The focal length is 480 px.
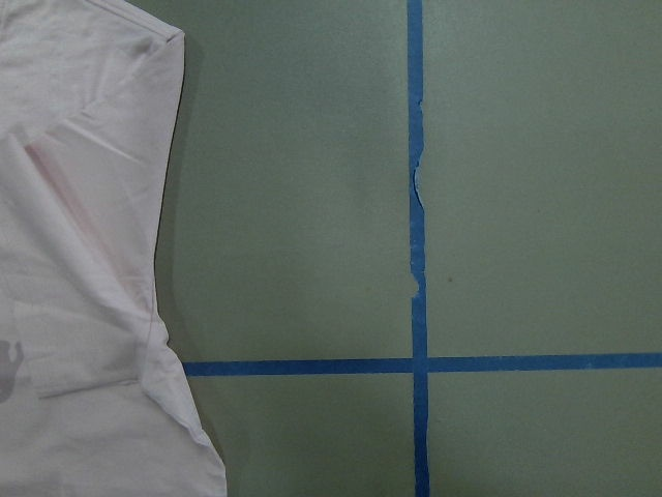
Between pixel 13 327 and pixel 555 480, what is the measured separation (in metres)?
0.383

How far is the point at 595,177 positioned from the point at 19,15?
0.407m

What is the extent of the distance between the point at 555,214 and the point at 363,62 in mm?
164

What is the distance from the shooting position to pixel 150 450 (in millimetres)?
329

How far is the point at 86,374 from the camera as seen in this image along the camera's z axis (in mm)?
327

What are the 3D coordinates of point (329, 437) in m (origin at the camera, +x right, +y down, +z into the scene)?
(-0.002, 0.129, 0.324)

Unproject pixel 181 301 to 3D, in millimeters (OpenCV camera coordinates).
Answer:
(-103, 38, 328)

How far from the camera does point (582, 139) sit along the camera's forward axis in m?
0.317

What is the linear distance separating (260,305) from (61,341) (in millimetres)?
138

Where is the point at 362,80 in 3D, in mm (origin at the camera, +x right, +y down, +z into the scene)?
(20, -112, 321)

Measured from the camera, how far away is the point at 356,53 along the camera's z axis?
32.1cm

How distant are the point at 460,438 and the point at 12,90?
1.271 feet

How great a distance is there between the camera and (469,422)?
1.052 feet

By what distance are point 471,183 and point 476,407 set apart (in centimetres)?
15.0

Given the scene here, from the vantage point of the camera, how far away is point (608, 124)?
31.6cm

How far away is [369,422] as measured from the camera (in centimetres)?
32.3

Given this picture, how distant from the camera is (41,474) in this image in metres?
0.330

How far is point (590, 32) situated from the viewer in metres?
0.316
